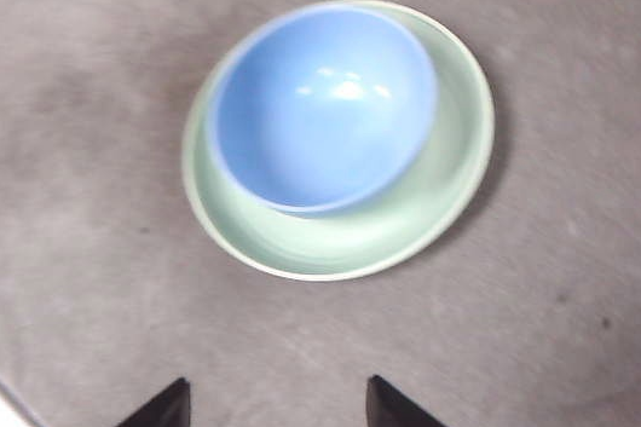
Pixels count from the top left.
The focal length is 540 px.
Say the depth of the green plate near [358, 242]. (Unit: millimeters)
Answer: 347 mm
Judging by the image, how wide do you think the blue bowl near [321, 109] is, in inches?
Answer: 5.2 in
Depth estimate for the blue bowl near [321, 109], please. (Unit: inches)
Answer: 15.1 in
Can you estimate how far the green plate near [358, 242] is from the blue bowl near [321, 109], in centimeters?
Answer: 10.4 cm
